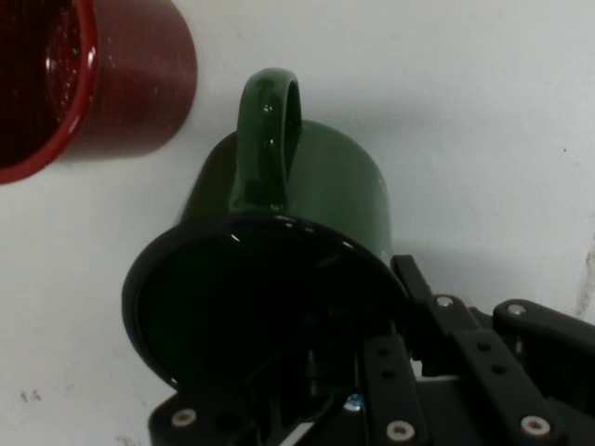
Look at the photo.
The red mug near (102, 84) nearer to the lens than the green mug near (307, 214)?
No

The surface at (392, 124) is how far from the camera? I need it in centimeters.
The surface at (392, 124) lies at roughly 25.2cm from the camera.

Identify whichever of the surface at (451, 414) and the surface at (79, 368) lies farther from the camera.
From the camera's viewpoint, the farther of the surface at (451, 414) and the surface at (79, 368) is the surface at (79, 368).

Determine the distance from the red mug near (102, 84) to the green mug near (307, 214). I need it in centimeters.
The green mug near (307, 214) lies at a distance from the red mug near (102, 84) of about 9.0cm.

Please tell me the depth of the surface at (311, 39) as seen from the camera. I need it in centimeters.
The estimated depth of the surface at (311, 39) from the camera is 25.7cm.

Does the gap between the lens and the surface at (34, 306) exceed 70cm?
No

What's the range from the camera to the surface at (264, 197)? I need it in centimeters.
In this image, the depth of the surface at (264, 197) is roughly 14.4cm.

